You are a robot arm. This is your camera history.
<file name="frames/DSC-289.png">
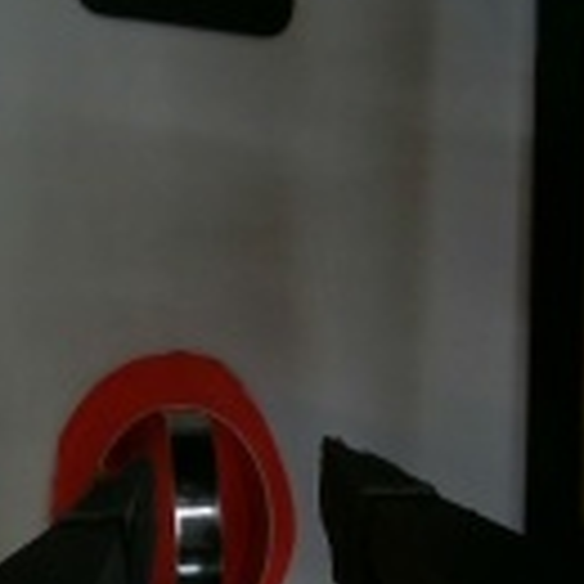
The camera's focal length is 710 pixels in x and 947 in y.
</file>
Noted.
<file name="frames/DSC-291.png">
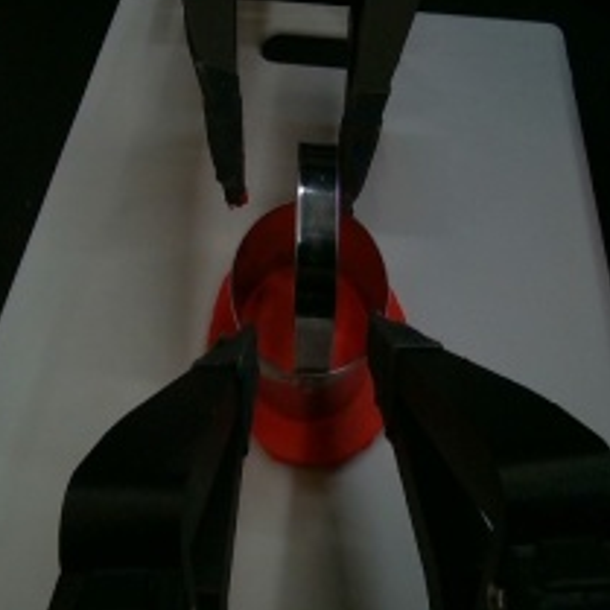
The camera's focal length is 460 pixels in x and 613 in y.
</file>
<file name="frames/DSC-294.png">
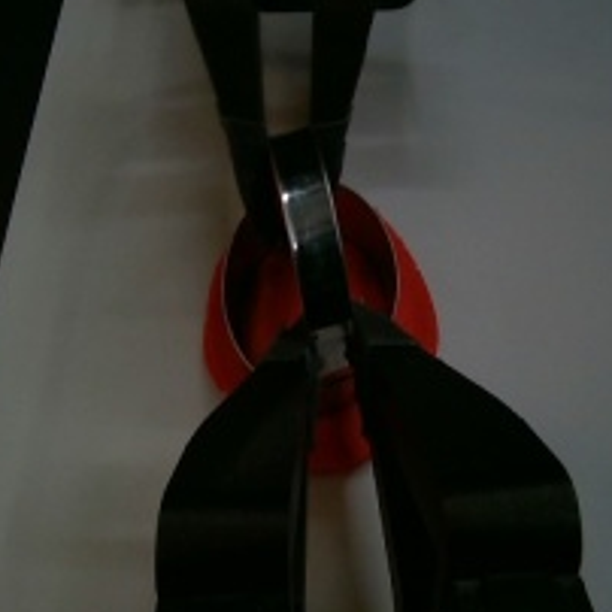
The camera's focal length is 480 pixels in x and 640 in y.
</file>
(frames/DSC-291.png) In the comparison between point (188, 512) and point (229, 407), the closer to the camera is point (188, 512).
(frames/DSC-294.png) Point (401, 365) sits 10.6 cm from the camera.
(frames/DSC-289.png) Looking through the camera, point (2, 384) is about 23.7 cm away.
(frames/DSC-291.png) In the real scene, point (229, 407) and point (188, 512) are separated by 3.1 cm, point to point.
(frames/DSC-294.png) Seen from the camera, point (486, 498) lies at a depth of 7.3 cm.
